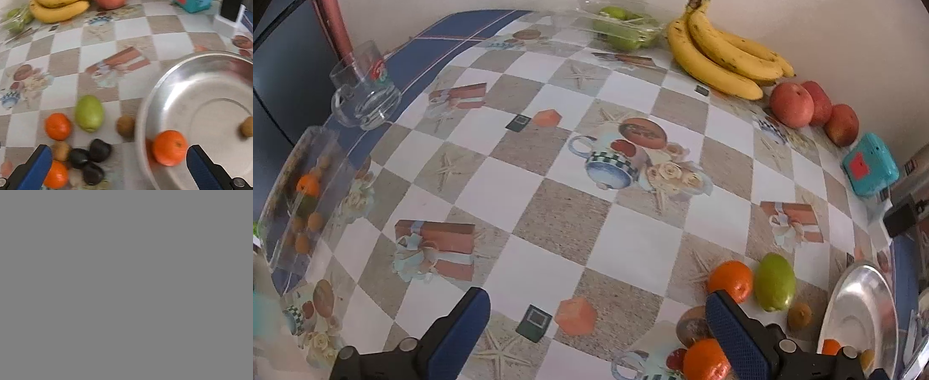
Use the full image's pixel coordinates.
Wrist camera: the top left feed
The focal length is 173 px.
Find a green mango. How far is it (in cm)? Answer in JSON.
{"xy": [89, 113], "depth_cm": 20.6}
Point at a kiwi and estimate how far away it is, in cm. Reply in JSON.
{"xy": [248, 127], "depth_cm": 16.9}
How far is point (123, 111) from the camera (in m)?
0.24
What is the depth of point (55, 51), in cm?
32.1
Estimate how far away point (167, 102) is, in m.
0.22
